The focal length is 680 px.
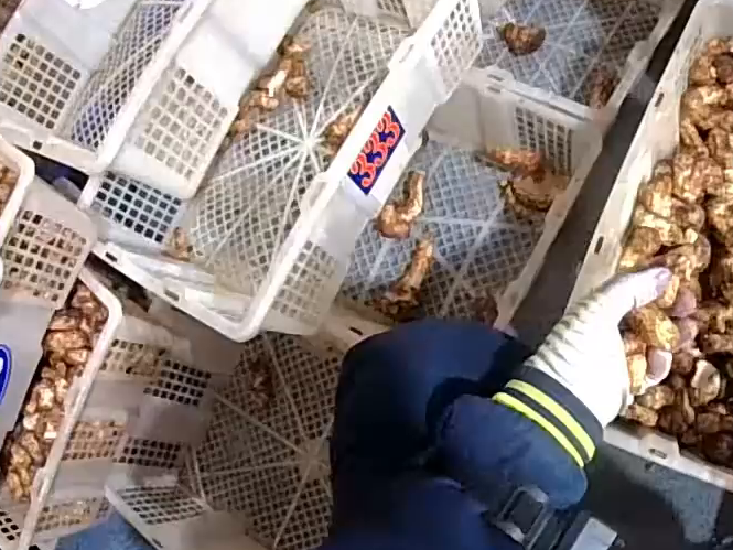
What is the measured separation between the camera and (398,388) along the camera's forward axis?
1.579 ft

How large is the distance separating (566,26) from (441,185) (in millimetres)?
338

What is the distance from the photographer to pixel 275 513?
0.952 metres

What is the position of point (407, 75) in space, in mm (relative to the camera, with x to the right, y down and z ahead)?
(32, -205, 682)

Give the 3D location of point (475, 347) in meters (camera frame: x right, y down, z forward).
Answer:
(0.081, 0.054, 0.496)

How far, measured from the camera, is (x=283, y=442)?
972mm

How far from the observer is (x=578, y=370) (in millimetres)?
412

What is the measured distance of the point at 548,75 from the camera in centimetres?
99.6

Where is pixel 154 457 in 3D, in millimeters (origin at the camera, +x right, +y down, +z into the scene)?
(-343, 257, 992)

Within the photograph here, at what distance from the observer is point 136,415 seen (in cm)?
89.1

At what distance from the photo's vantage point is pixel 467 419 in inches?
15.67

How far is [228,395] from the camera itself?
1027 millimetres

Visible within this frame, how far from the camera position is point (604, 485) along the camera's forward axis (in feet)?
2.684
